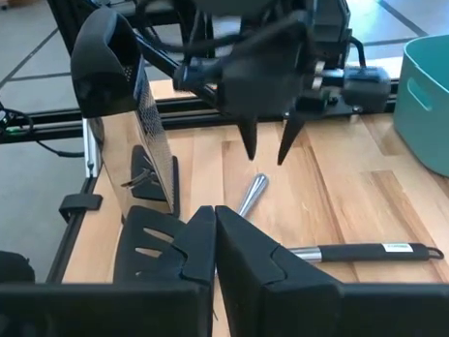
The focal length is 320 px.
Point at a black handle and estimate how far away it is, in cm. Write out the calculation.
Location: (397, 251)
Edges: (321, 253), (440, 251)
Size in the image = √((440 − 321)² + (253 − 251)²) = 119 px
Real size ≈ 12.6 cm
Depth = focal length × real size / size in the image = 320 × 12.6 / 119 = 33.9 cm
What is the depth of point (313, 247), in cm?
34.1
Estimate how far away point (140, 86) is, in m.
0.341
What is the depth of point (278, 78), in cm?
21.0
